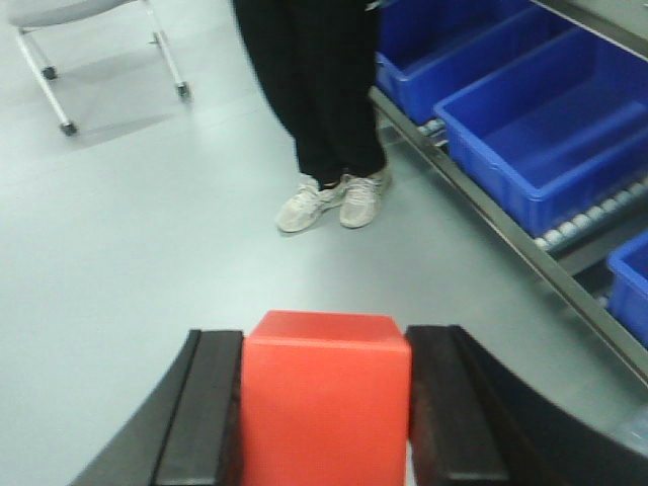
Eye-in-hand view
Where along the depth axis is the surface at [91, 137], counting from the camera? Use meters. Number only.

1.79

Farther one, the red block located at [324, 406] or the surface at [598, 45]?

surface at [598, 45]

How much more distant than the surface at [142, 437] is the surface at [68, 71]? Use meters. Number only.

2.01

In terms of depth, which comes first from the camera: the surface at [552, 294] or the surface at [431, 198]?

surface at [552, 294]

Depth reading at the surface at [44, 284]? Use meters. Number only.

1.40

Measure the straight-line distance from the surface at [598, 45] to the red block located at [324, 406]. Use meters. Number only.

1.36

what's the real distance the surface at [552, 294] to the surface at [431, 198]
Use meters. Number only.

0.40

